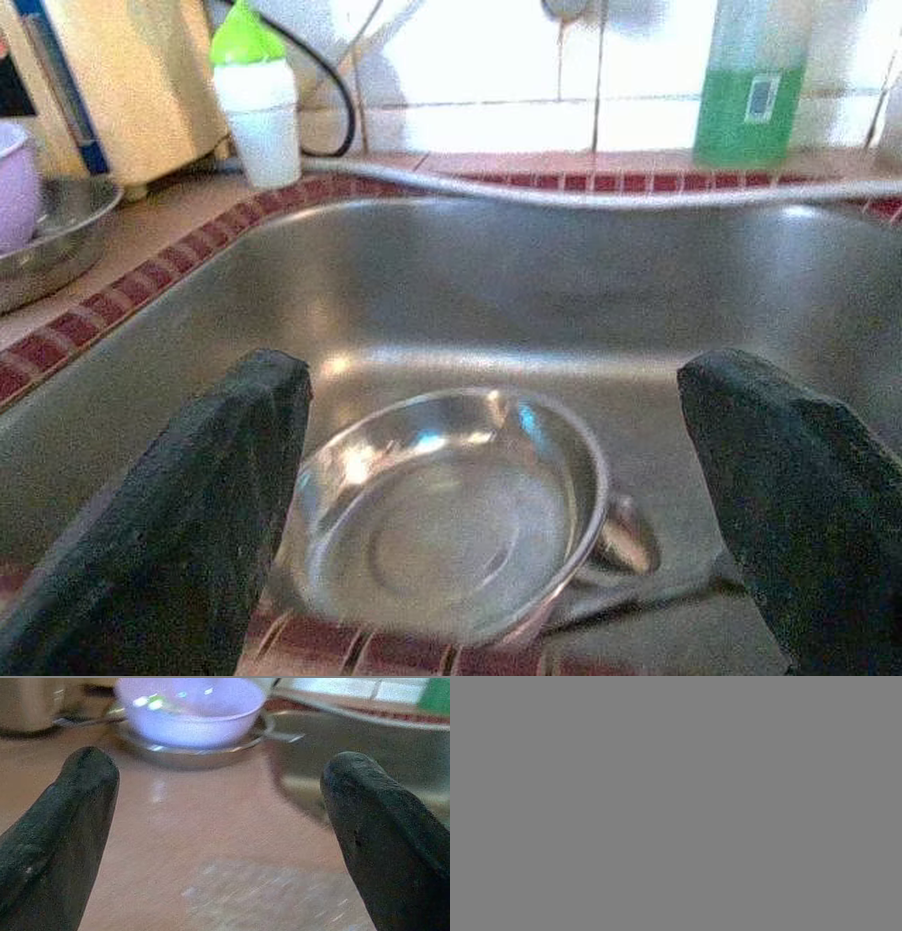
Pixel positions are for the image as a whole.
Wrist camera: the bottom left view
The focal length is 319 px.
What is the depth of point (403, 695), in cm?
58.1
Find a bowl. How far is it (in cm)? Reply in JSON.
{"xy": [189, 704], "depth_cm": 34.7}
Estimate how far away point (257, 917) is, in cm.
17.6
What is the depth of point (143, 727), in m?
0.276
